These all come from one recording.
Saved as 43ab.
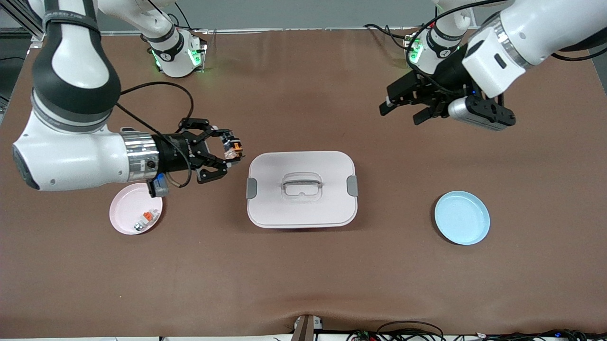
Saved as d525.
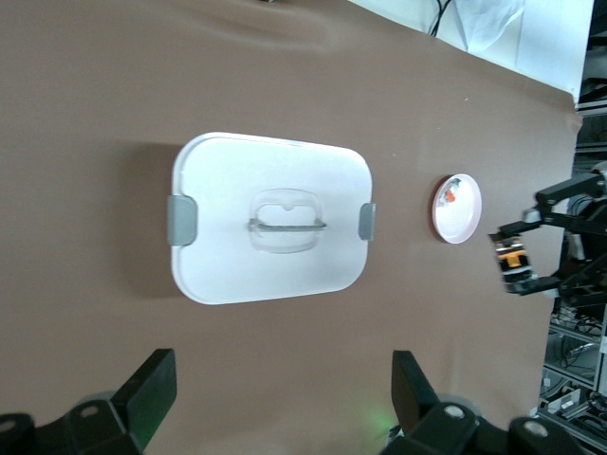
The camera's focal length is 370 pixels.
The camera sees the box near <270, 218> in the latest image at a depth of 54 centimeters.
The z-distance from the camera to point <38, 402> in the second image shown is 55 centimeters.
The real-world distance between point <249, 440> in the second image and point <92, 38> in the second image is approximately 77 centimeters.
